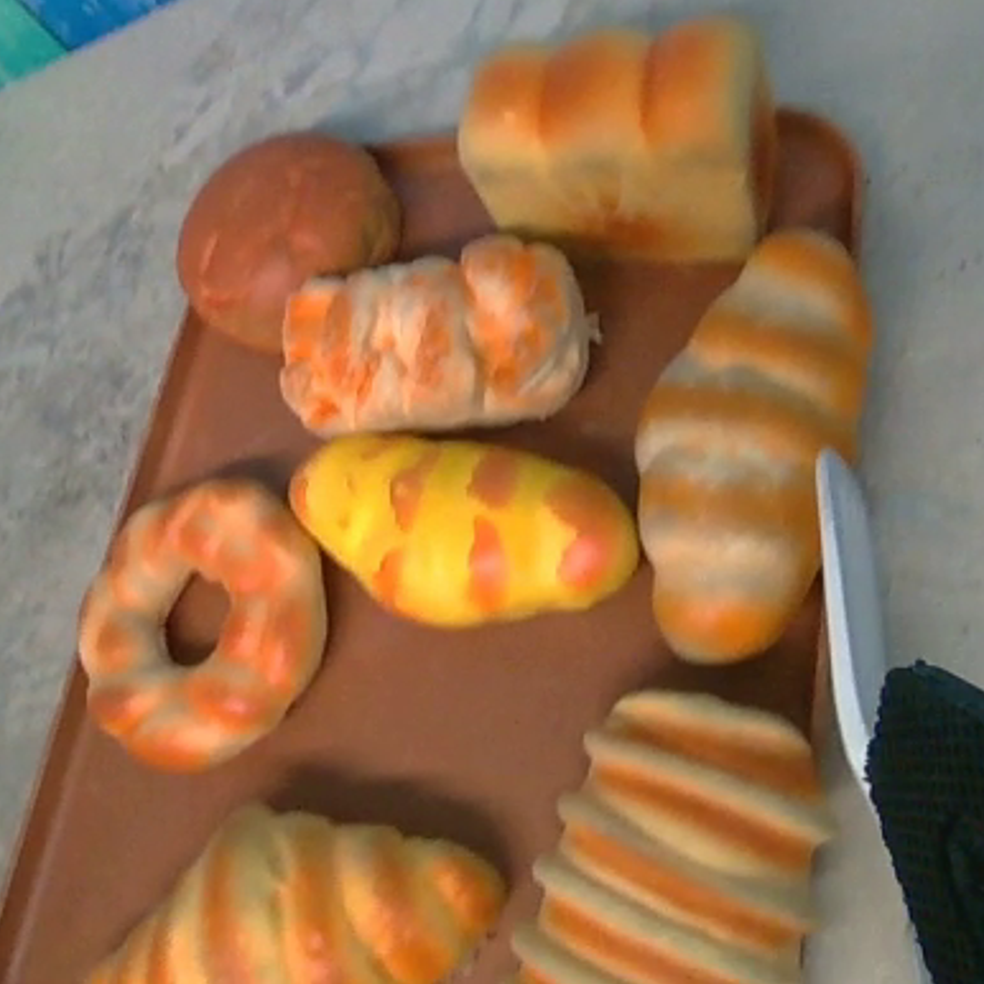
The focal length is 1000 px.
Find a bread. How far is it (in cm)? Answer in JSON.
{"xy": [760, 393], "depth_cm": 27.8}
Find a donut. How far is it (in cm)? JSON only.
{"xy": [182, 717], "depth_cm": 34.1}
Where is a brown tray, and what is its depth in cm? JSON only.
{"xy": [442, 732], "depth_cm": 32.4}
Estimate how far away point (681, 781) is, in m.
0.247
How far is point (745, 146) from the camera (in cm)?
29.4
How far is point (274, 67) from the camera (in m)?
0.503
